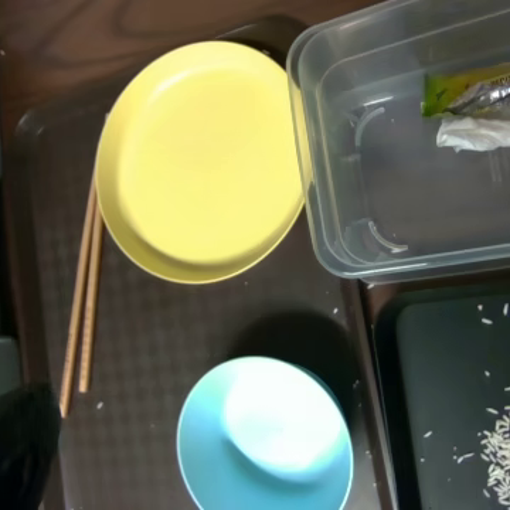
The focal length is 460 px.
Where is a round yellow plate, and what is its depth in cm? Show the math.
Pixel: (196, 165)
Edges: (180, 48), (211, 281)
Apparent size = √((211 - 180)² + (281 - 48)²) = 235 px
Physical size ≈ 18.3 cm
Distance = focal length · physical size / apparent size = 460 · 18.3 / 235 = 35.8 cm
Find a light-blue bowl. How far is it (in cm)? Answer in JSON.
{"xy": [262, 432], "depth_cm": 33.6}
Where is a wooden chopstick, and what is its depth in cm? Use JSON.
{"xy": [92, 213], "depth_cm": 39.9}
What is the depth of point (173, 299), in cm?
37.1
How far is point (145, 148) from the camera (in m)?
0.383
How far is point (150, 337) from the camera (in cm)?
37.6
